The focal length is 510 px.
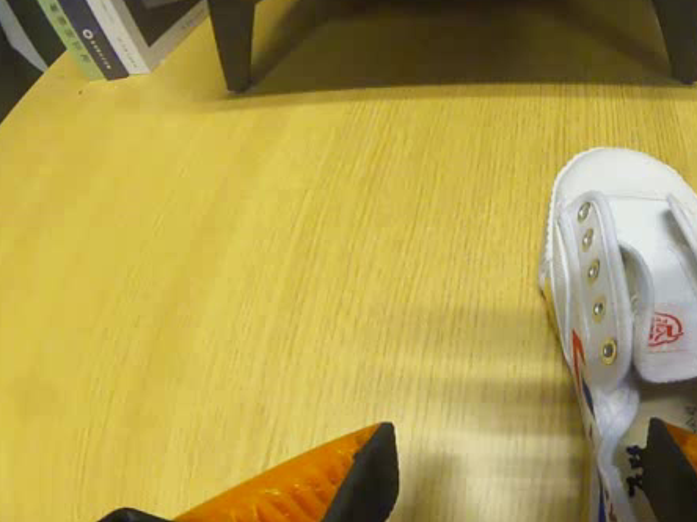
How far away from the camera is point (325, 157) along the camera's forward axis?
1.040 feet

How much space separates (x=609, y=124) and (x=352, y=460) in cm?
25.1

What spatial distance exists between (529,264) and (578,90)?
0.474 ft

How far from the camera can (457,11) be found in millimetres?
363

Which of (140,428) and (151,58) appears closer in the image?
(140,428)

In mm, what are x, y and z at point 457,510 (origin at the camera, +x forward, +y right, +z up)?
(193, 37, -122)

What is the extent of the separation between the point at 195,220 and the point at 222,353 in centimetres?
10.7

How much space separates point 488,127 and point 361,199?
9.0cm

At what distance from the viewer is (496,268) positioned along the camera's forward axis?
0.241 metres

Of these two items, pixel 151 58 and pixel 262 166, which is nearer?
pixel 262 166

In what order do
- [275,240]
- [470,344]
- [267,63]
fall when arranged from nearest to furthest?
1. [470,344]
2. [275,240]
3. [267,63]

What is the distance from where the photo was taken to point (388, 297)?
0.254 m

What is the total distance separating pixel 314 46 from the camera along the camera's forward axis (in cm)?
39.3

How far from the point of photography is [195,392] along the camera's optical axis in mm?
266

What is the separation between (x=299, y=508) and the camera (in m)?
0.109

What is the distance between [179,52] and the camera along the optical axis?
1.543 ft

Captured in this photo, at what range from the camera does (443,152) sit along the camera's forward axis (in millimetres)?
289

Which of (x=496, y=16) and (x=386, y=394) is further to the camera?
(x=496, y=16)

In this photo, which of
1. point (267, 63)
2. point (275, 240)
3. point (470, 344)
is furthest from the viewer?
point (267, 63)

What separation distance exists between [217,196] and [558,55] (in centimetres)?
25.3

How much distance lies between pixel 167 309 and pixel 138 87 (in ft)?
0.963

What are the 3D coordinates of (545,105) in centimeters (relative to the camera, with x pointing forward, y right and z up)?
(28.3, 11.5, 11.0)

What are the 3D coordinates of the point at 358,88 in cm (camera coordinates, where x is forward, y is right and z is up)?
(34.4, 0.1, 13.6)
